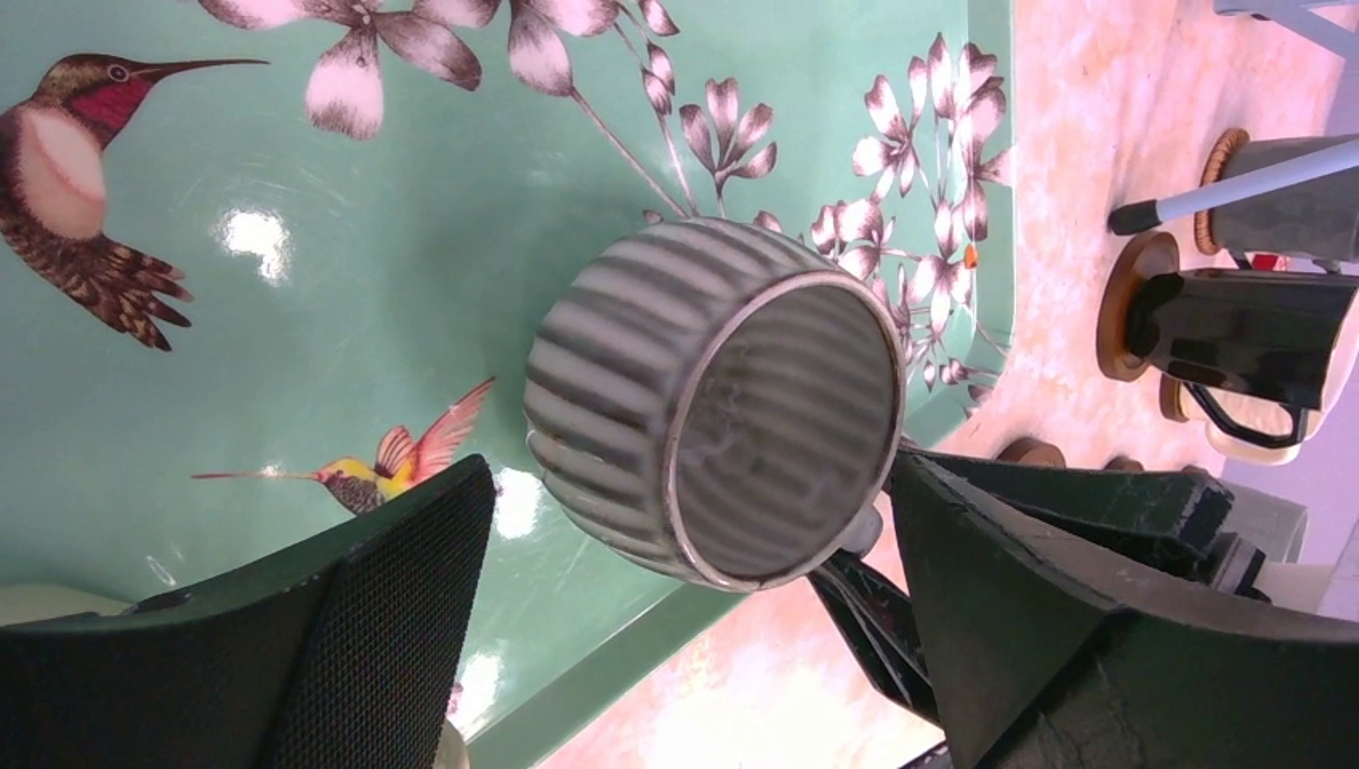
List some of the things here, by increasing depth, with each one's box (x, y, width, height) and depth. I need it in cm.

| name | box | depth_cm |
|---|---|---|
| green floral tray | [0, 0, 1014, 767] | 16.2 |
| gray ribbed ceramic cup | [526, 219, 378, 372] | 21.4 |
| black mug | [1125, 268, 234, 181] | 41.0 |
| round wooden coaster | [1096, 231, 84, 150] | 47.5 |
| gray cup | [1212, 135, 147, 126] | 48.5 |
| round wooden coaster | [1194, 128, 56, 128] | 53.7 |
| round wooden coaster | [1159, 375, 30, 48] | 58.3 |

